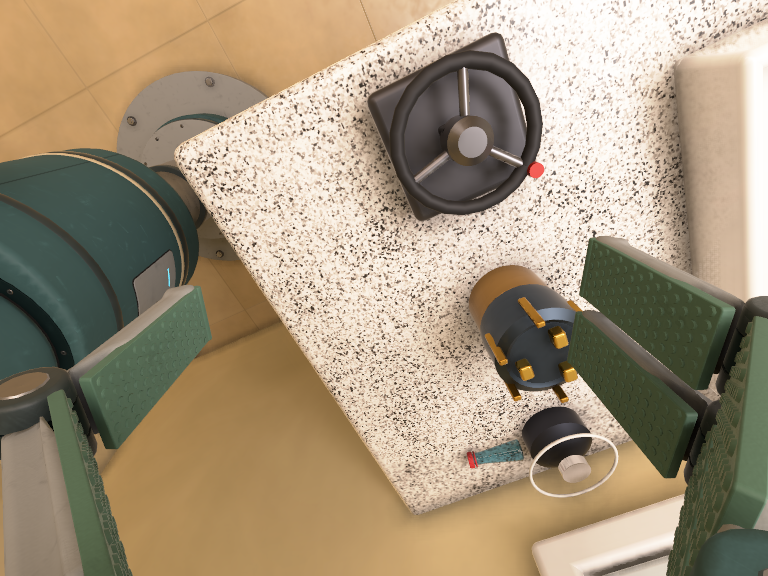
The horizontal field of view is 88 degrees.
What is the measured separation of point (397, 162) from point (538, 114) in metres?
0.11

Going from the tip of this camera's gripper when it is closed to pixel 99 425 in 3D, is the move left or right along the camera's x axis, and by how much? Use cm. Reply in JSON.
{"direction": "left", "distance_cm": 8.6}

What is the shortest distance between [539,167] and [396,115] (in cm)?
12.0

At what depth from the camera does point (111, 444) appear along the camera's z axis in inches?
4.65

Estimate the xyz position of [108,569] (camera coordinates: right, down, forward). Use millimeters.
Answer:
(-43, 44, 62)

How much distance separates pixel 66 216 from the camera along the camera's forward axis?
440 mm

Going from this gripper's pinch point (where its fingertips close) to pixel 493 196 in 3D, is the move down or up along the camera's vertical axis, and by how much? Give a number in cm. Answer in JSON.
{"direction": "up", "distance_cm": 8.5}

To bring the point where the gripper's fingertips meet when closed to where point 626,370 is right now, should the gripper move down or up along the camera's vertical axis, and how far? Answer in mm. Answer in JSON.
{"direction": "down", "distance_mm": 21}

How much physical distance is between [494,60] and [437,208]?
4.44 inches

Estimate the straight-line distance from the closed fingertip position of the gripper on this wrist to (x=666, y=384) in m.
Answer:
0.10

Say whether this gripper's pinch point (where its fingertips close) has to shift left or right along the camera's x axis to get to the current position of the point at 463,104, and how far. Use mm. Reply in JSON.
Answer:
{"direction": "right", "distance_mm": 57}

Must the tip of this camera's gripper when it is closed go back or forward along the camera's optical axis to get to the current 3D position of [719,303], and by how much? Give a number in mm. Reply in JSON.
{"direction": "back", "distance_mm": 72}

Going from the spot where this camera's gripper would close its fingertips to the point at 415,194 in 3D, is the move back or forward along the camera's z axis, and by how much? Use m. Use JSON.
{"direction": "forward", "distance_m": 0.147}

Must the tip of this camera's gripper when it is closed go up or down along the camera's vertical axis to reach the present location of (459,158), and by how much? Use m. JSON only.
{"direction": "up", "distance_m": 0.107}

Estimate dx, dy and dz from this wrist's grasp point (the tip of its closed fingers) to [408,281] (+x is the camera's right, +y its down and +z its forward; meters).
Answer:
(0.024, -0.016, 0.265)

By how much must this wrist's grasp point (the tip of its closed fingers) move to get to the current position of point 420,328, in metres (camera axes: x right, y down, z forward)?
(0.040, 0.039, 0.293)

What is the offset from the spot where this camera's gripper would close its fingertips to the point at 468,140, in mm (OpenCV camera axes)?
(60, -118, 117)

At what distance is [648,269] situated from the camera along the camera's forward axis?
128mm

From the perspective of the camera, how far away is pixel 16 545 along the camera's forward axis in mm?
72

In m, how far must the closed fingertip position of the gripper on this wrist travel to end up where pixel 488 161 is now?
0.23
